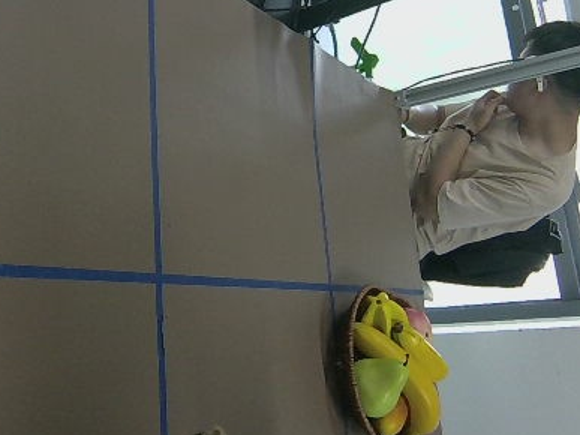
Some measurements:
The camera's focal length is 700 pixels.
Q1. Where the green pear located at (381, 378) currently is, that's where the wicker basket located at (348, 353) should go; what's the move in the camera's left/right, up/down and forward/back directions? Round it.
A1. 4 cm right; 3 cm down; 2 cm back

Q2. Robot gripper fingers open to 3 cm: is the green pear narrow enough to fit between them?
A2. no

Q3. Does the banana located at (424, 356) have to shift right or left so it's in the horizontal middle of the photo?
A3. left

